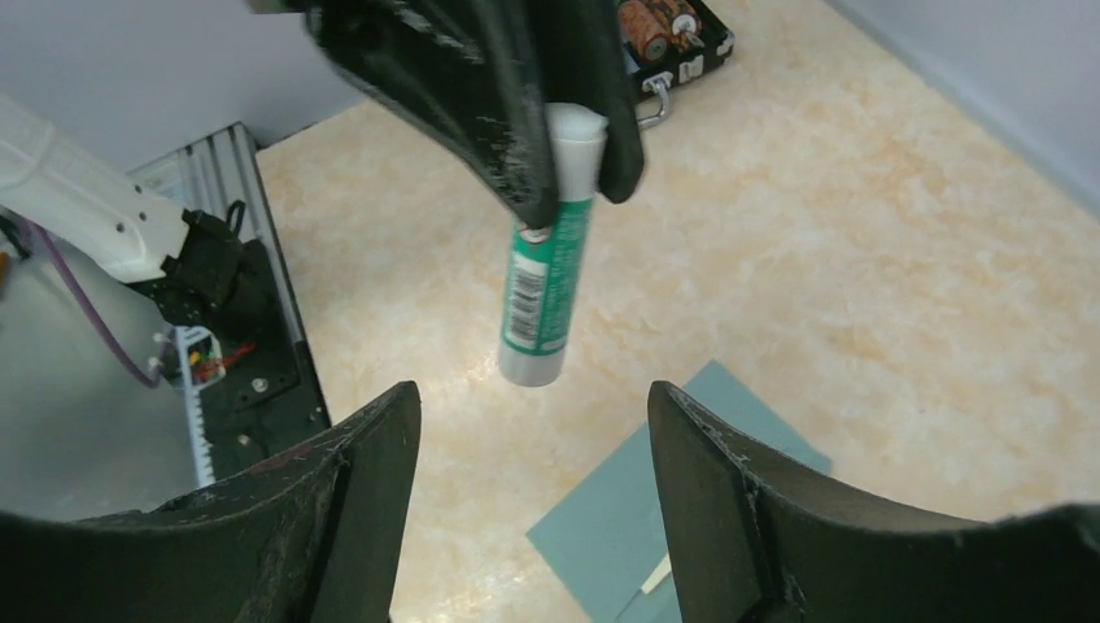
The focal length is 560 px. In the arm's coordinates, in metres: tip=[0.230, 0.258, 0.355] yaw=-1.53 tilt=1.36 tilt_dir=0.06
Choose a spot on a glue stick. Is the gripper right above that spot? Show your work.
Glue stick: pixel (548, 249)
Going straight down, the gripper lands at: (591, 541)
Gap right in the image ≈ 0.006 m (measured parallel to the ground, though from here the point appears left of the landing spot)
Gap up in the image ≈ 0.025 m
Image right, in the arm's axes = (cos(yaw), sin(yaw)) = (cos(-1.53), sin(-1.53)) = (0.041, -0.999)
Image up, in the arm's axes = (-sin(yaw), cos(yaw)) = (0.999, 0.041)
Move = gap right * image right + gap up * image up = 0.006 * (0.041, -0.999) + 0.025 * (0.999, 0.041) = (0.025, -0.005) m
Target = tip + move = (0.230, 0.258) + (0.025, -0.005) = (0.255, 0.253) m
Length of the move = sqrt(0.025^2 + (-0.005)^2) = 0.025 m
Lined up (within 0.02 m)? 0.025 >= 0.02, so no
